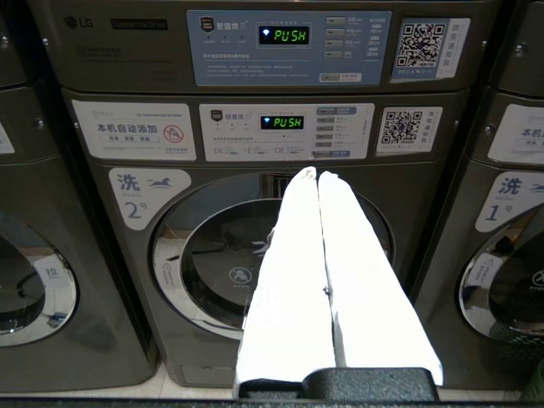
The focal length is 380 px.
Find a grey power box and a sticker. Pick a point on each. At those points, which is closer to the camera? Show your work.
Grey power box: at (148, 46), depth ≈ 52.0 cm
Sticker: at (135, 131), depth ≈ 60.9 cm
Compare the depths: 52.0 < 60.9
Closer: grey power box
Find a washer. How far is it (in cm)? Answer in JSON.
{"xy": [29, 324], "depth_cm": 93.4}
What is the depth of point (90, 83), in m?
0.557
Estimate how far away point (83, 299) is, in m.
0.908
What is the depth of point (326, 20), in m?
0.509
